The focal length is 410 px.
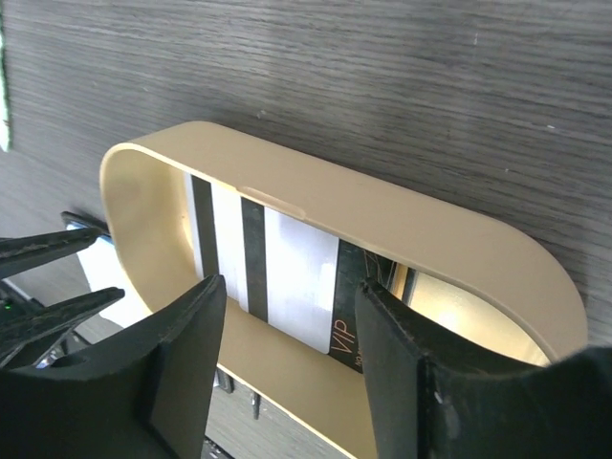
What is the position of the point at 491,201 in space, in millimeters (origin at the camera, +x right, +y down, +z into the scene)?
(57, -9, 129)

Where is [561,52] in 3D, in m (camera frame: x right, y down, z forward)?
(0.063, -0.044, 0.102)

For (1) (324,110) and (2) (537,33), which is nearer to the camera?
(2) (537,33)

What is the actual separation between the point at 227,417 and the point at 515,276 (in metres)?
0.28

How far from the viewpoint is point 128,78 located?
0.664 feet

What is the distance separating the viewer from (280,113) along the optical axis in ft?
0.52

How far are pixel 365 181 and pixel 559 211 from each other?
5.7 centimetres

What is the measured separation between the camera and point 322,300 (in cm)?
17.1

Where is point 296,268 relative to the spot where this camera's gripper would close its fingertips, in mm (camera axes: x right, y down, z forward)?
(3, -4, 22)

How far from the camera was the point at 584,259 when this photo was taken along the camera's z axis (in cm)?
12.1

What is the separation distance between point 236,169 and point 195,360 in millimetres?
62

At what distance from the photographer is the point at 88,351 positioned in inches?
3.03

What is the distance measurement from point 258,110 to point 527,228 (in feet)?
0.34

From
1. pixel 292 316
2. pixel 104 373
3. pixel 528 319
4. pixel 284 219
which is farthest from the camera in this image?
pixel 292 316

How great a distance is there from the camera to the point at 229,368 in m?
0.18

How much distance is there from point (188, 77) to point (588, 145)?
0.489ft

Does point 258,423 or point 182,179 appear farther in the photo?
point 258,423

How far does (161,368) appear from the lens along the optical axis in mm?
76

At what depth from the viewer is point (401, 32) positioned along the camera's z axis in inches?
4.78

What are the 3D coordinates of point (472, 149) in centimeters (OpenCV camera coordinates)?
(5.0, -2.4, 12.5)

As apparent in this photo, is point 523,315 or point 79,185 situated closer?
point 523,315

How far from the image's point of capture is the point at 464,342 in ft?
0.28

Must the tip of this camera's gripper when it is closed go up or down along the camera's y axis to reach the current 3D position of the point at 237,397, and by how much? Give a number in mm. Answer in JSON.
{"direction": "down", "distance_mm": 101}

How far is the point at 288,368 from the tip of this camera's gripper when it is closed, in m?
0.05

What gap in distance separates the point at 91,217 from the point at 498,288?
287 mm

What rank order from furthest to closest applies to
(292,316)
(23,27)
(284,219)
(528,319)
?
(23,27)
(292,316)
(284,219)
(528,319)

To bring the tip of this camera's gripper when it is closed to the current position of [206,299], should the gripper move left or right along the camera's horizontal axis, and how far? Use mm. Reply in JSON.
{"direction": "left", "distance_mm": 22}
